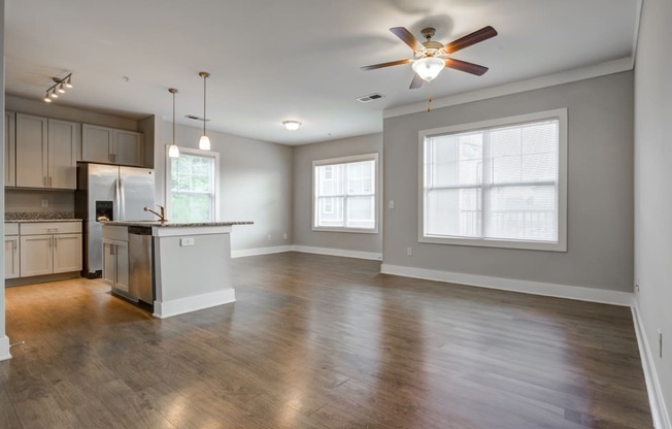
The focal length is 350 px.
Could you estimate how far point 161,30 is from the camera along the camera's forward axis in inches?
131

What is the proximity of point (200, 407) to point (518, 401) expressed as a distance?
5.85ft

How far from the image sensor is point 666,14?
172 cm

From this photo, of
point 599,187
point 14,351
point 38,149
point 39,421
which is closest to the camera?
point 39,421

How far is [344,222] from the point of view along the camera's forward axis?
831 cm

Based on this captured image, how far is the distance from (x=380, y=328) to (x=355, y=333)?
0.91 feet

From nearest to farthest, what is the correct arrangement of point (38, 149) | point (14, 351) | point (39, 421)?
1. point (39, 421)
2. point (14, 351)
3. point (38, 149)

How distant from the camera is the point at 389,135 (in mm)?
6012

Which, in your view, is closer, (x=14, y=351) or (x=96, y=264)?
(x=14, y=351)

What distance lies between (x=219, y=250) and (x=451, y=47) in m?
3.14

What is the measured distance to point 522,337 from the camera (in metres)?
3.00

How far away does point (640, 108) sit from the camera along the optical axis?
308 cm

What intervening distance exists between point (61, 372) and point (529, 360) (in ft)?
10.6

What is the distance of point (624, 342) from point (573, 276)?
1554mm

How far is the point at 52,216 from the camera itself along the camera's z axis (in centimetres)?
569

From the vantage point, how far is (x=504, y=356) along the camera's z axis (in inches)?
104

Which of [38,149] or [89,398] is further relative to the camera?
[38,149]

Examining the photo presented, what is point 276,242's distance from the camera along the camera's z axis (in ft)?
29.4

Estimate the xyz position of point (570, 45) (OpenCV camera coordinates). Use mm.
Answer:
(2413, -1734, 3635)

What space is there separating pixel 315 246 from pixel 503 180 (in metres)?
5.04

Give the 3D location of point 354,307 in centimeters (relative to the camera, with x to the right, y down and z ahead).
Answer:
(20, 103, 391)

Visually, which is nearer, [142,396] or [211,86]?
[142,396]

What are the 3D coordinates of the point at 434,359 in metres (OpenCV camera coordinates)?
(0.72, 1.05, 2.57)
